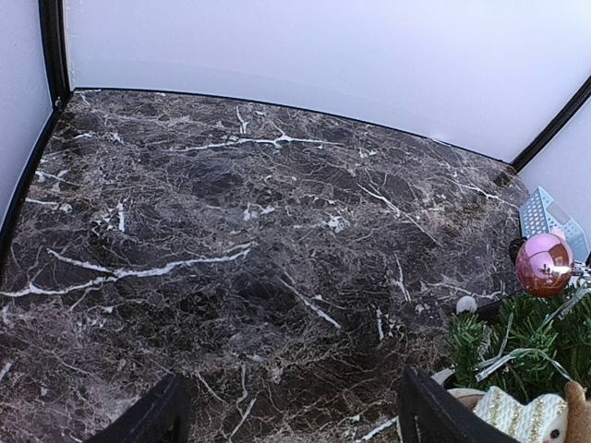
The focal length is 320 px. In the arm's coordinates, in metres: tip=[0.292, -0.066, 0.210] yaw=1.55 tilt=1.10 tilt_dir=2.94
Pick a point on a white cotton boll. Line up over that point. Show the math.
White cotton boll: pixel (466, 304)
Where the gripper would land: (219, 412)
Offset right in the picture ≈ 0.338 m
Offset up in the picture ≈ 0.135 m
Picture right, in the arm's axes = (cos(yaw), sin(yaw)) = (cos(1.55), sin(1.55)) = (0.021, 1.000)
Picture up, in the arm's axes = (-sin(yaw), cos(yaw)) = (-1.000, 0.021)
Move = offset right × picture right + offset up × picture up = 0.338 × (0.021, 1.000) + 0.135 × (-1.000, 0.021) = (-0.128, 0.341) m
Target = tip + move = (0.292, -0.066) + (-0.128, 0.341) = (0.164, 0.275) m
Length of the move = √((-0.128)² + 0.341²) = 0.364 m
Already lined up (within 0.02 m)? 0.364 ≥ 0.02, so no
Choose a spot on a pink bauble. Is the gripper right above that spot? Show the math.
Pink bauble: pixel (545, 262)
Where the gripper would land: (219, 412)
Offset right in the picture ≈ 0.181 m
Offset up in the picture ≈ 0.066 m
Picture right, in the arm's axes = (cos(yaw), sin(yaw)) = (cos(1.55), sin(1.55)) = (0.021, 1.000)
Picture up, in the arm's axes = (-sin(yaw), cos(yaw)) = (-1.000, 0.021)
Move = offset right × picture right + offset up × picture up = 0.181 × (0.021, 1.000) + 0.066 × (-1.000, 0.021) = (-0.062, 0.182) m
Target = tip + move = (0.292, -0.066) + (-0.062, 0.182) = (0.230, 0.116) m
Length of the move = √((-0.062)² + 0.182²) = 0.192 m
Lined up (within 0.02 m)? 0.192 ≥ 0.02, so no
